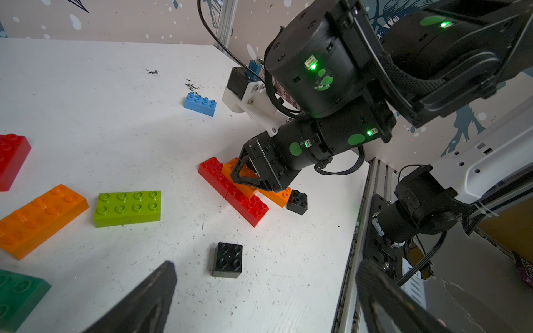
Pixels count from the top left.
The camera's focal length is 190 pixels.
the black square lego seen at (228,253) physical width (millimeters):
33
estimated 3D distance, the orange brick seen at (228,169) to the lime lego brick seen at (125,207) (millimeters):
139
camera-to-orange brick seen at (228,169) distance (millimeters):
301
